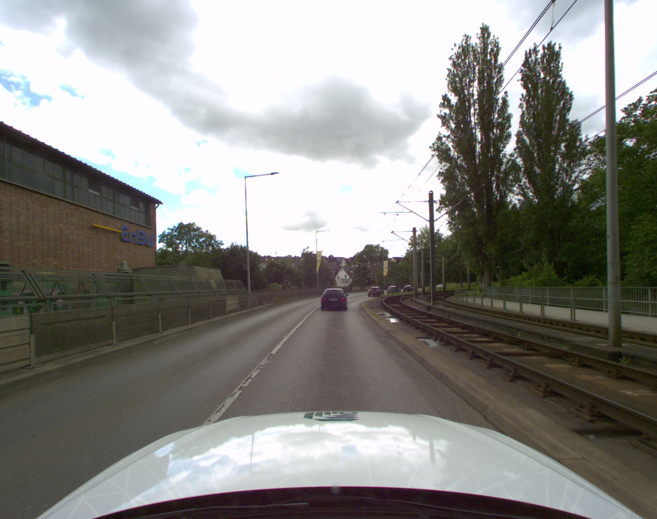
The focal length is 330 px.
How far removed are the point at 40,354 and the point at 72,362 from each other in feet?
1.61

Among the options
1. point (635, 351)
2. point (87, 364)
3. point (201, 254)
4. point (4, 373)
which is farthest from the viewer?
point (201, 254)

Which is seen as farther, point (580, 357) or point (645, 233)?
point (645, 233)

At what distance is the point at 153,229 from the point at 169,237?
73.9 feet

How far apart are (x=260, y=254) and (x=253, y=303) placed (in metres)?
30.9

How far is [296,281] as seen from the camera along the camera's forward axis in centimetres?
5622

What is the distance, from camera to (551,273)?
26.0 m

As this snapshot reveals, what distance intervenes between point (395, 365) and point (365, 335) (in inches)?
164

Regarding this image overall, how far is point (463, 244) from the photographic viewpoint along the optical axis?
38860 millimetres

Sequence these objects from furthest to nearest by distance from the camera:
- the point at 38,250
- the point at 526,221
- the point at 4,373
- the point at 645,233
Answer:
the point at 526,221, the point at 645,233, the point at 38,250, the point at 4,373

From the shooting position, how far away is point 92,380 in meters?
5.43

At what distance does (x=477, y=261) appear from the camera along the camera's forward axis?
41879mm

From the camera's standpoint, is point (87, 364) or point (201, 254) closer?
point (87, 364)

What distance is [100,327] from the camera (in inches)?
286

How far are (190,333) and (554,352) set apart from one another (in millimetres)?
9966

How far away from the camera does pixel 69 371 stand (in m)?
5.71

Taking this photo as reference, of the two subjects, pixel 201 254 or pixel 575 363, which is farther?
pixel 201 254

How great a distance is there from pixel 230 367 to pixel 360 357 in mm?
2739

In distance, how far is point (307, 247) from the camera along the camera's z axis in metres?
65.1

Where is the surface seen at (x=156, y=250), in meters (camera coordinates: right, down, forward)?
(-14.31, -0.72, 27.40)

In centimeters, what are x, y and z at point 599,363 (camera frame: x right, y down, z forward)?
(442, 169, 532)

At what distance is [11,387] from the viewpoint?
15.3ft

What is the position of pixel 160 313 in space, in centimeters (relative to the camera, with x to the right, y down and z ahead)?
(-513, 163, 992)
